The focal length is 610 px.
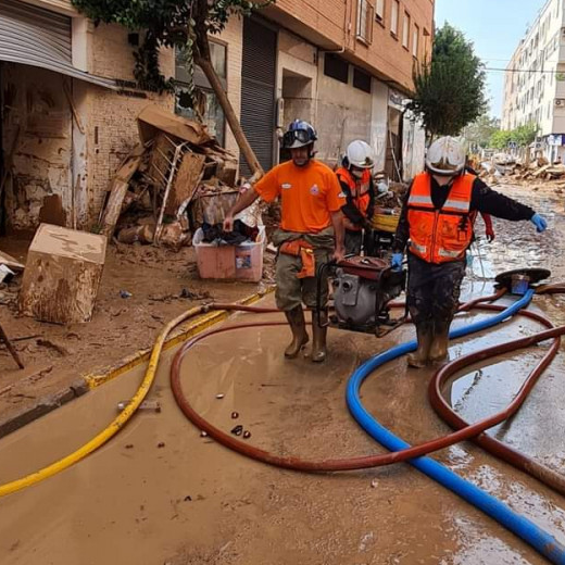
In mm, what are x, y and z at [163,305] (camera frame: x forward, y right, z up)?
(6460, -1208, -226)

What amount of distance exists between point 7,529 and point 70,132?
20.6 ft

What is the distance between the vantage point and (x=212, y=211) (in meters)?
8.00

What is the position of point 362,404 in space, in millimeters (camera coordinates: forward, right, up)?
(4337, 568, -851)

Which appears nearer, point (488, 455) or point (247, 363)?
point (488, 455)

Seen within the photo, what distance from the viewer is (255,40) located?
12.8 m

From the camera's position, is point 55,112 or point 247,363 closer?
point 247,363

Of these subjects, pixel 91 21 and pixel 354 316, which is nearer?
pixel 354 316

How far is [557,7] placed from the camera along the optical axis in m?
56.3

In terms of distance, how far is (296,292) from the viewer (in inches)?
199

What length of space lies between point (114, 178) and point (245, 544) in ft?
22.0

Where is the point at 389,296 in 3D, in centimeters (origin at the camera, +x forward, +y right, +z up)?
(535, 95, -11)

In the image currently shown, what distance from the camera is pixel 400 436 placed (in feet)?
12.7

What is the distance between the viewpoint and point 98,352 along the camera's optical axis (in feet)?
16.9

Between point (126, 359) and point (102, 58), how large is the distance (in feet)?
16.6

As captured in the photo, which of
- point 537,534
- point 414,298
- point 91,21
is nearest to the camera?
point 537,534

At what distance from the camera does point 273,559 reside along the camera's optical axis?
9.03 ft

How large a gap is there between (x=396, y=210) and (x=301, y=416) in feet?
16.7

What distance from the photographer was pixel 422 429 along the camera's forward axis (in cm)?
397

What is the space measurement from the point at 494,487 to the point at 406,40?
24.6m

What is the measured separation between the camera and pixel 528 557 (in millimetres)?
2728

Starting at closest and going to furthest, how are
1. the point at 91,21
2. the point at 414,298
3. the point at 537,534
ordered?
the point at 537,534 → the point at 414,298 → the point at 91,21

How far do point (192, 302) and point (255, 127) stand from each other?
756cm
